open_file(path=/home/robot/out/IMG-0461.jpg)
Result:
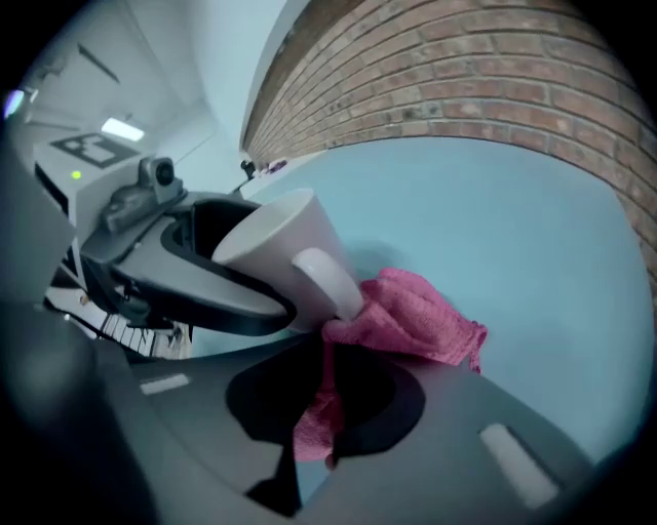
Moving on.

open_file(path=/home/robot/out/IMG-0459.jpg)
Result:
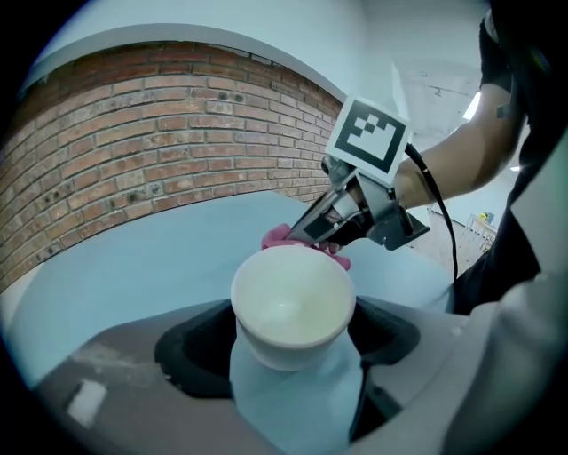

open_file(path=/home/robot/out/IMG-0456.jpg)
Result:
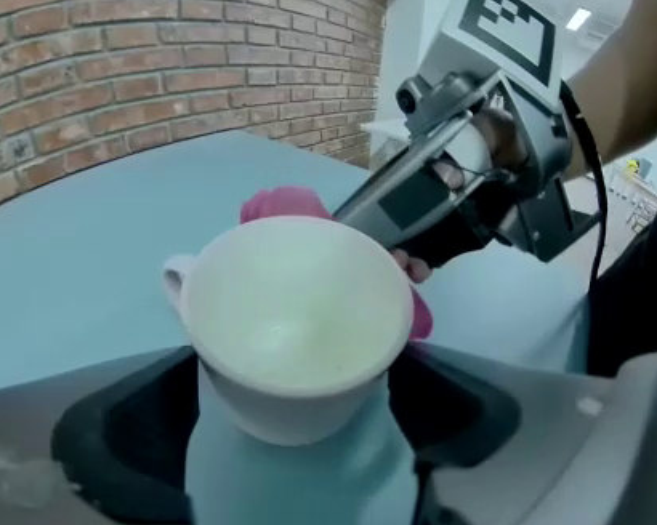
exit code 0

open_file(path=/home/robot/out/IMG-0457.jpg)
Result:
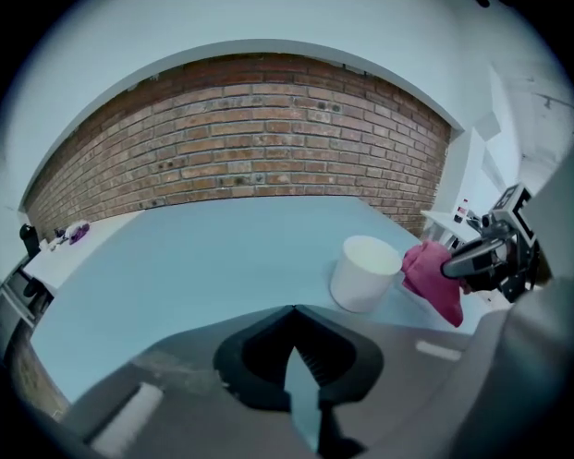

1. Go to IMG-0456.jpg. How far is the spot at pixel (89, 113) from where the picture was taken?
~26.2 cm
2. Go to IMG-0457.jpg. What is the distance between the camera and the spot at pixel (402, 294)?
~19.9 cm
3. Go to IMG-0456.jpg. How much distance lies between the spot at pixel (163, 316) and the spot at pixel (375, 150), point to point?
~121.7 cm
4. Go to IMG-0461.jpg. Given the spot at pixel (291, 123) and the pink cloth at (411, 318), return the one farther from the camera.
The spot at pixel (291, 123)
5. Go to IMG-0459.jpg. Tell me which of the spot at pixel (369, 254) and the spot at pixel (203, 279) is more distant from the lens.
The spot at pixel (369, 254)
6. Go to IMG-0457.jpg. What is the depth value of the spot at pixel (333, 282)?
~20.5 cm
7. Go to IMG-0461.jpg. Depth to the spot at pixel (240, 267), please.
~7.1 cm
